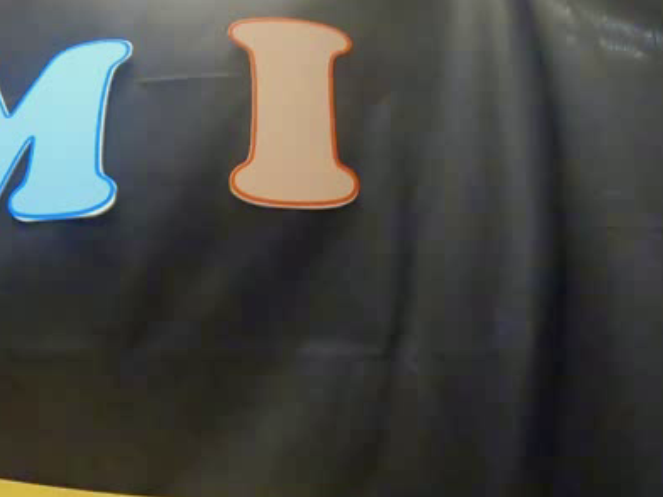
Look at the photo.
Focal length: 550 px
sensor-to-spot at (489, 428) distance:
56.9 cm
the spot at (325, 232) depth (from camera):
66.1 cm
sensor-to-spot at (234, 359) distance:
61.6 cm
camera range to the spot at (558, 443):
55.5 cm
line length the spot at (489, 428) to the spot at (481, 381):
6.1 cm
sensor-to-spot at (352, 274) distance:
65.3 cm
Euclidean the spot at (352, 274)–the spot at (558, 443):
32.9 cm
